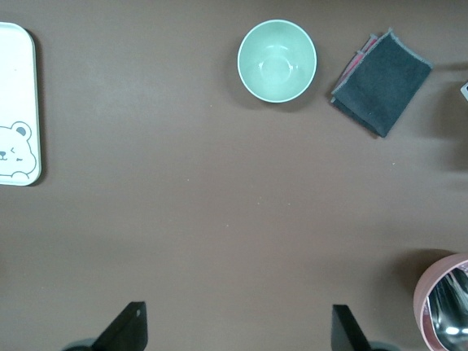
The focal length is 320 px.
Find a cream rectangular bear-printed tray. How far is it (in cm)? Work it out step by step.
Location: (20, 164)
Endpoints: (20, 27), (20, 185)
Size in the image = 185 - 27 = 158 px
Actual size ≈ 26.5 cm
Distance = focal length · actual size / size in the image = 320 · 26.5 / 158 = 53.7 cm
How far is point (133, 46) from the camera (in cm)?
52.7
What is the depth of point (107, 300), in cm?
60.3
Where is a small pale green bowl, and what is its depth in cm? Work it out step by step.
Location: (277, 53)
Endpoints: (238, 61), (316, 61)
Size in the image = 316 - 238 = 78 px
Actual size ≈ 12.1 cm
Distance = focal length · actual size / size in the image = 320 · 12.1 / 78 = 49.6 cm
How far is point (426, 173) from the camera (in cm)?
56.0
